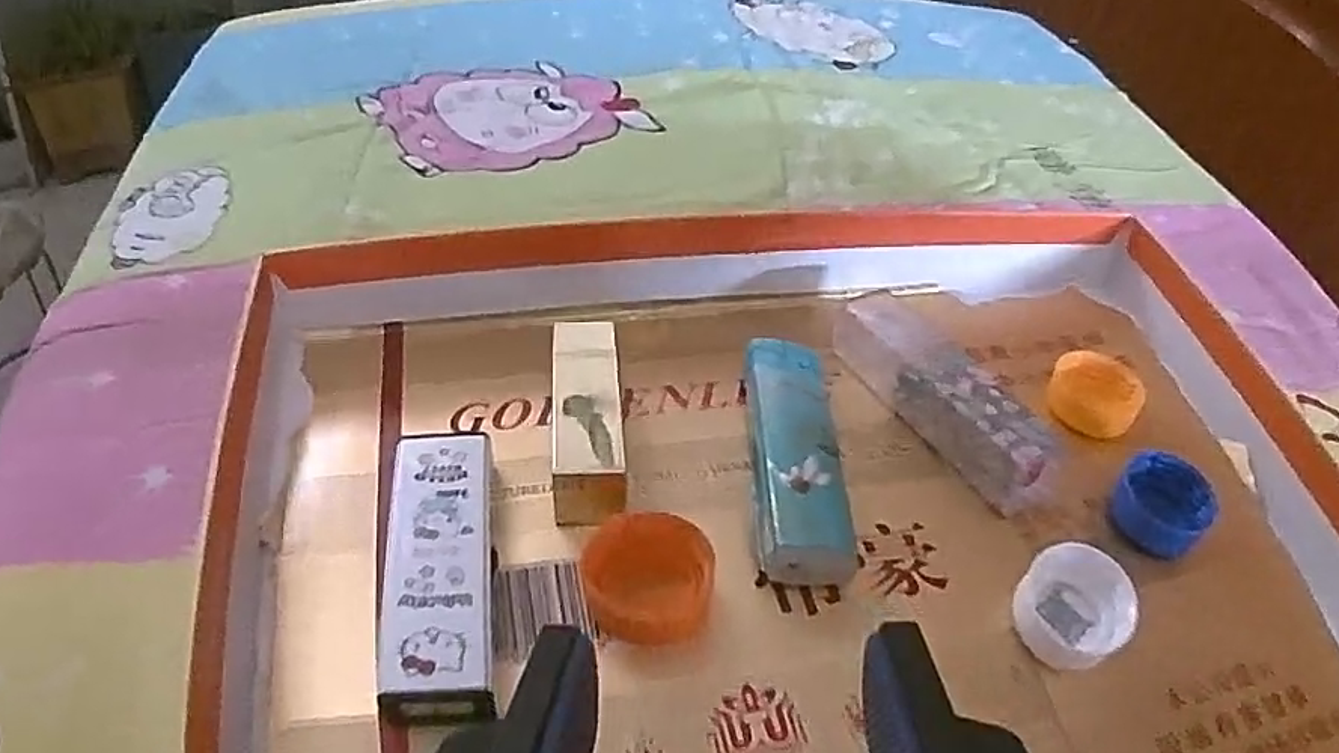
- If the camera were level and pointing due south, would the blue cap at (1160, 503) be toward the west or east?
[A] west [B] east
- [A] west
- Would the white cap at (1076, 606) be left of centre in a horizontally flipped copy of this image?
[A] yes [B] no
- [A] yes
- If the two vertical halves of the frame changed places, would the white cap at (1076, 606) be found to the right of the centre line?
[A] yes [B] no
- [B] no
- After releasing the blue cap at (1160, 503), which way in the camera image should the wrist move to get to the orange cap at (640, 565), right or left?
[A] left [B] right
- [A] left
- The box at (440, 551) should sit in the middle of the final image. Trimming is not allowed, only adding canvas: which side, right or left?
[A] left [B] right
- [A] left
